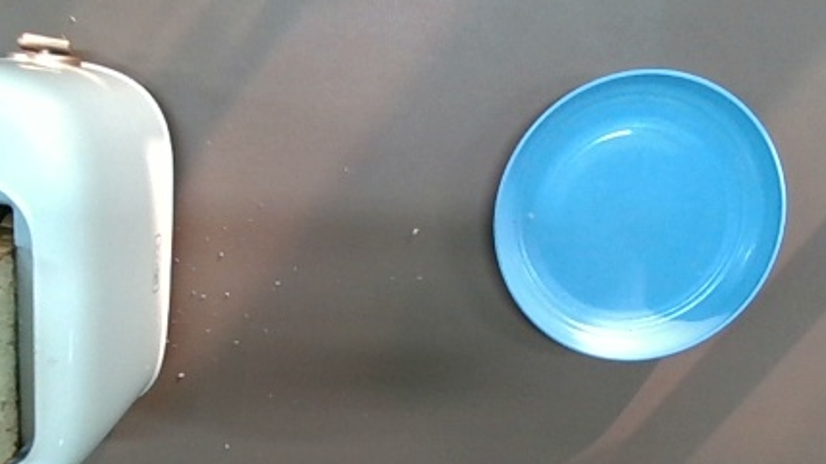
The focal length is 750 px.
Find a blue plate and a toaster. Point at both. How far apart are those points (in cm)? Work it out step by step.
Blue plate: pixel (642, 210), depth ≈ 52.1 cm
Toaster: pixel (87, 214), depth ≈ 36.0 cm
Offset across the image ≈ 31.7 cm
Depth offset = 52.1 − 36.0 = 16.1 cm
Total distance = √(offset across the image² + depth offset²) = √(31.7² + 16.1²) = 35.6 cm
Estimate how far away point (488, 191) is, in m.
0.517
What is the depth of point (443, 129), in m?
0.503
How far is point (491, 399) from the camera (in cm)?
56.0
